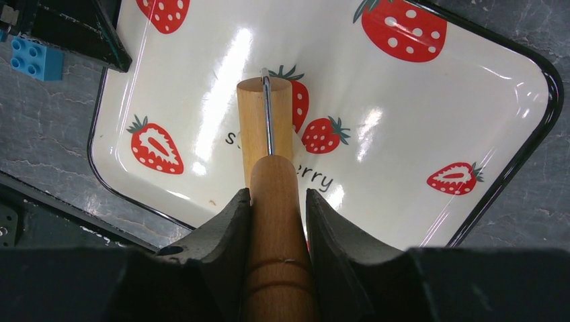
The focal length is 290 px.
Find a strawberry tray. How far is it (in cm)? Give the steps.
Location: (428, 100)
Endpoints: (101, 92), (541, 139)
Size in pixels = √((541 − 101)² + (139 − 92)²) = 443 px
Physical size ≈ 38.7 cm
Distance = focal length × physical size / size in pixels = 290 × 38.7 / 443 = 25.3 cm
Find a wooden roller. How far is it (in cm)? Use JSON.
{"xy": [279, 293], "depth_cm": 9.4}
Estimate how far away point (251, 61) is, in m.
0.25
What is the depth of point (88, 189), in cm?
32.0
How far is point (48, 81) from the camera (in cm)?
28.6
